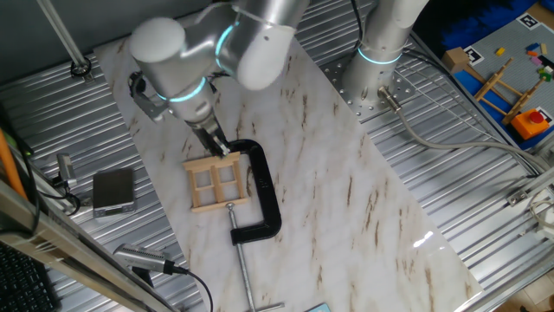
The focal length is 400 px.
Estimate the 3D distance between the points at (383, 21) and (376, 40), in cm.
5.9
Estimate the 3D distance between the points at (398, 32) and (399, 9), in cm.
8.9
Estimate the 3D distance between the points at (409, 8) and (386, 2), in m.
0.054
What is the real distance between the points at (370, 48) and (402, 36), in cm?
8.3
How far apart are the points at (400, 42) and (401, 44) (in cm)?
1.5
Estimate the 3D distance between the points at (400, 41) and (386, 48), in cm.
3.8
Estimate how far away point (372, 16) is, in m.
0.986
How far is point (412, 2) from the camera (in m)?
0.883
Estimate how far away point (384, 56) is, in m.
1.052
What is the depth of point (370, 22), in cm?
100.1
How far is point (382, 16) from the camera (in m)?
0.957
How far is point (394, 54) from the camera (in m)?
1.051
